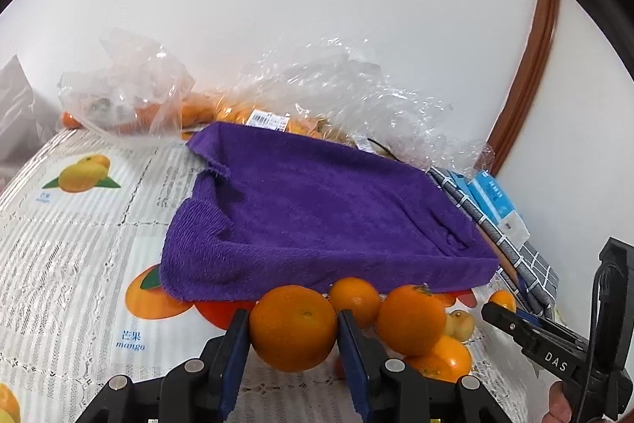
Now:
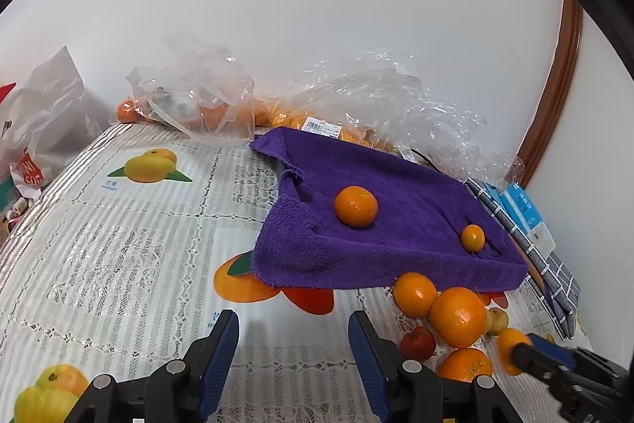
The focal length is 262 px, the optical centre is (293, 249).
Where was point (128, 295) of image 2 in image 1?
[47, 313]
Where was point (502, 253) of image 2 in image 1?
[469, 246]
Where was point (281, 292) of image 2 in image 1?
[193, 307]
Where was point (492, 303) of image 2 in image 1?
[457, 303]
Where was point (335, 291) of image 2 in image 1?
[258, 303]
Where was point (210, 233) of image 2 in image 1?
[129, 243]
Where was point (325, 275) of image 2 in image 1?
[244, 286]
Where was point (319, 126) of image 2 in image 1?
[266, 119]
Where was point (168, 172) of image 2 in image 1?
[99, 179]
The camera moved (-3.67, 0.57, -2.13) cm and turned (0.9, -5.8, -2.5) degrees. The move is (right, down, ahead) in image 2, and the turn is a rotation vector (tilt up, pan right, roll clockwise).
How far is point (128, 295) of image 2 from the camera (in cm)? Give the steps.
In image 1: (47, 313)
Lens distortion: too large to triangulate
Estimated depth: about 13.5 cm
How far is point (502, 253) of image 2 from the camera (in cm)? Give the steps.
In image 1: (469, 246)
Lens distortion: too large to triangulate
Estimated depth: about 28.3 cm
